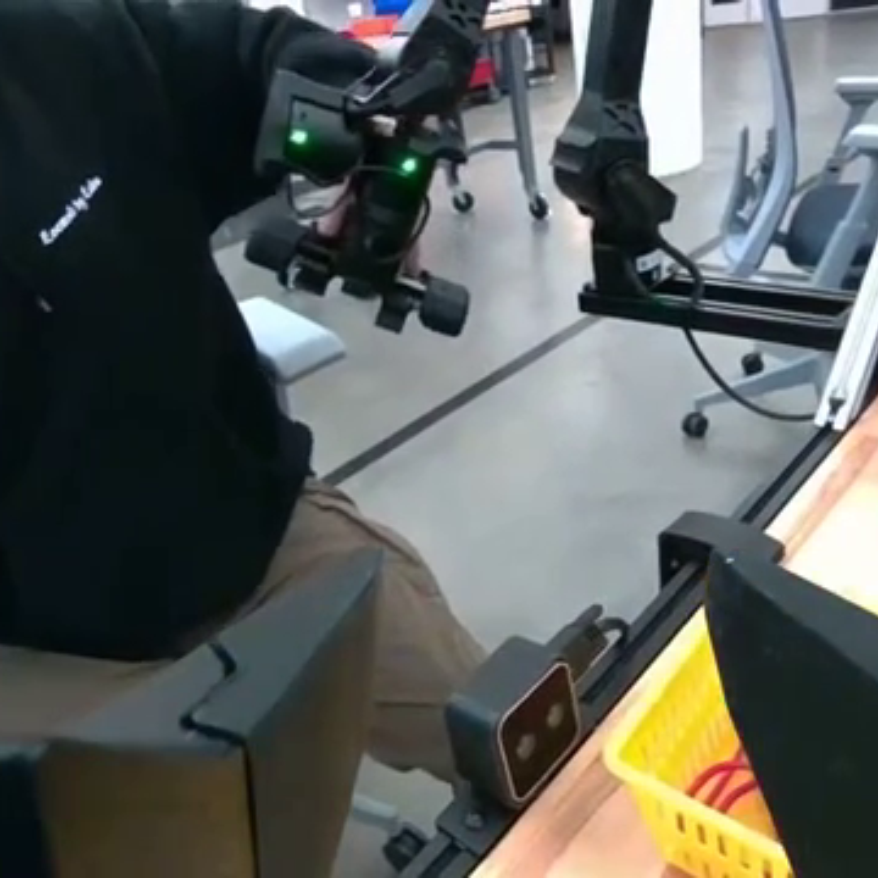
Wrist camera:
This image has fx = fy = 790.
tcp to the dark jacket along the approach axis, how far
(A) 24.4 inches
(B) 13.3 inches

(B) 13.3 inches

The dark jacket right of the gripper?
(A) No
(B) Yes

(A) No

